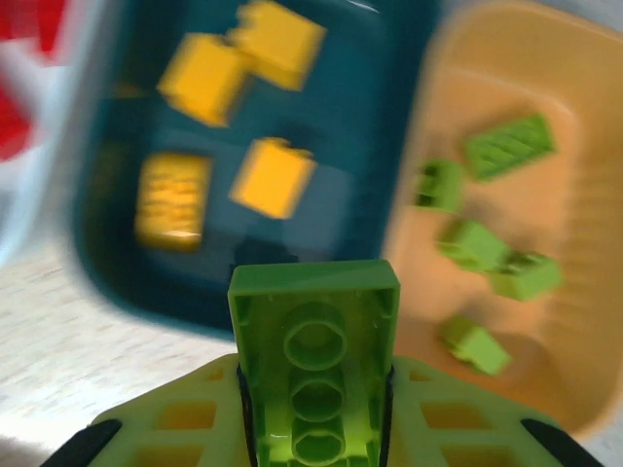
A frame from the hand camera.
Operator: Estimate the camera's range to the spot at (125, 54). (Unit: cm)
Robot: 19.2cm.
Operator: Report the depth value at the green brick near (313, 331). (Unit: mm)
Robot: 76mm.
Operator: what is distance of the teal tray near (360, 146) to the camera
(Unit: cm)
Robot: 26.5cm.
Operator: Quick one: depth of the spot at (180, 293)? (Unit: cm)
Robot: 23.7cm.
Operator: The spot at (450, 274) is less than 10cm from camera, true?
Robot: No.
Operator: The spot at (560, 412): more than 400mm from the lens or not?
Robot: No.
